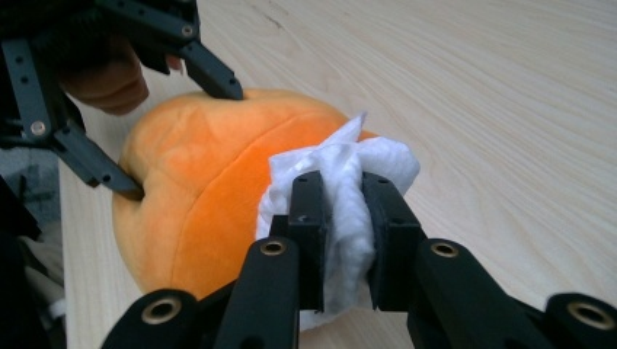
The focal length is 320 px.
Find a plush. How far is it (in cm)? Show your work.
Location: (202, 144)
Opposite edges: (134, 275), (263, 90)
Size in pixels = sqrt((263 - 134)**2 + (275 - 90)**2) = 226 px
Actual size ~ 10.0 cm
Distance from the camera = focal length * actual size / size in pixels = 320 * 10.0 / 226 = 14.2 cm
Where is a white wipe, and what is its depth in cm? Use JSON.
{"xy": [344, 156], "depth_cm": 10.1}
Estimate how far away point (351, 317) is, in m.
0.164
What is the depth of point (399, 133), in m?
0.249
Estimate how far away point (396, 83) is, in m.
0.291
